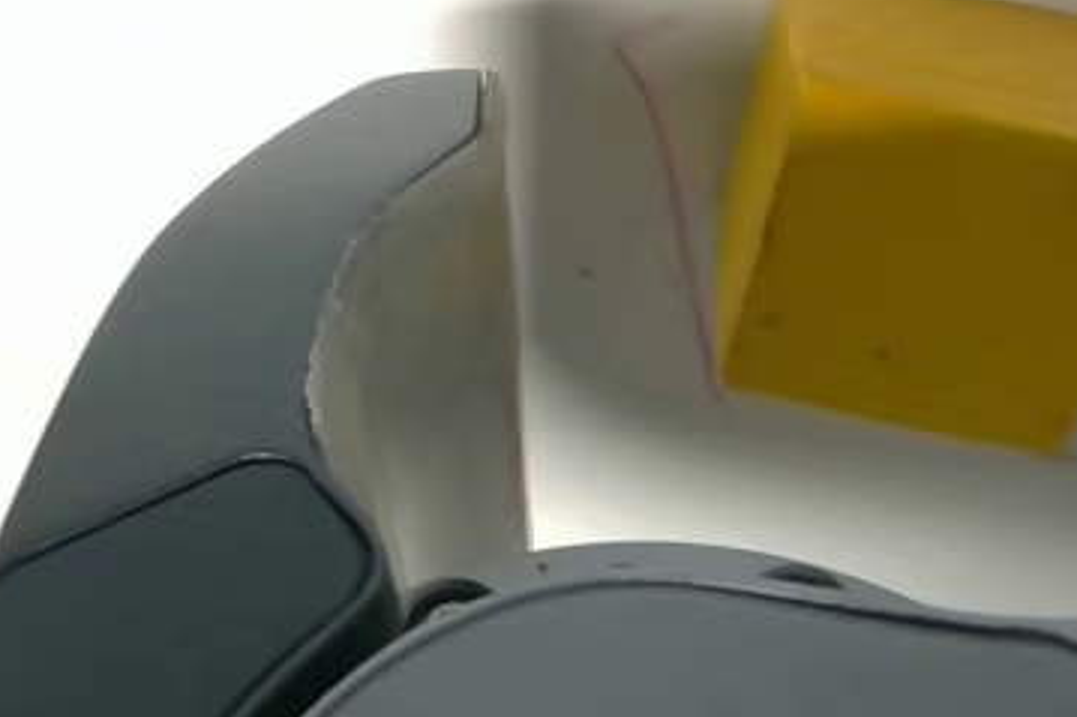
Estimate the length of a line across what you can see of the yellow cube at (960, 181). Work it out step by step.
True size ≈ 5.3 cm
Edges: (909, 423), (998, 3)
Apparent size = √((998 − 909)² + (423 − 3)²) = 429 px
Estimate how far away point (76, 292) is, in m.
0.198
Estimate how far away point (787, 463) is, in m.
0.190
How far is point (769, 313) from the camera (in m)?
0.132
